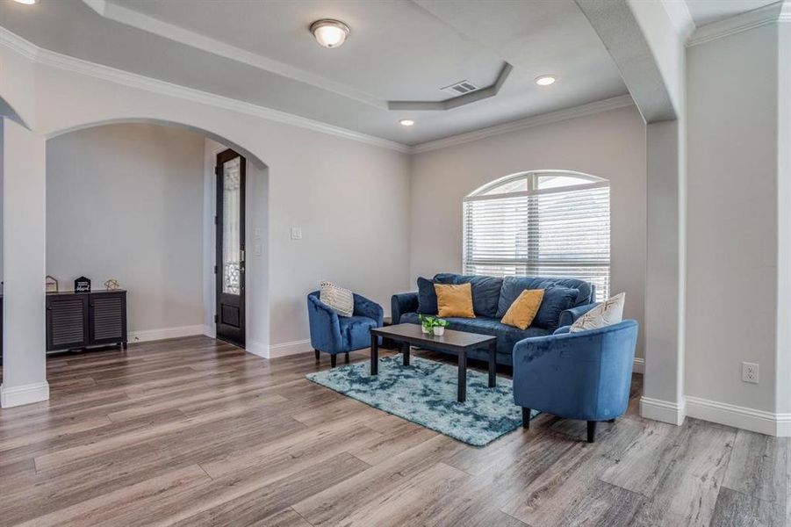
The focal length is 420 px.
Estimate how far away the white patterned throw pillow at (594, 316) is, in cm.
294.1
